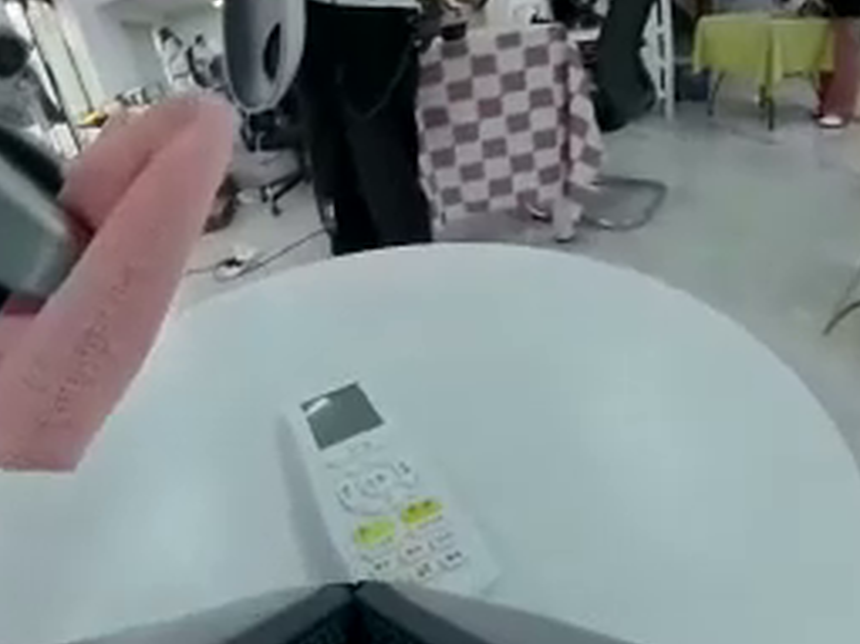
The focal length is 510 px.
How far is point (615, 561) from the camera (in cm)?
17.6
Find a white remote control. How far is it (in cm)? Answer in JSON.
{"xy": [392, 524], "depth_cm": 19.2}
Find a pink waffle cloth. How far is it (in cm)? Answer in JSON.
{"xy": [42, 375], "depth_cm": 12.6}
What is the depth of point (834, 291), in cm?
121.1
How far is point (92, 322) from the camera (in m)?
0.128
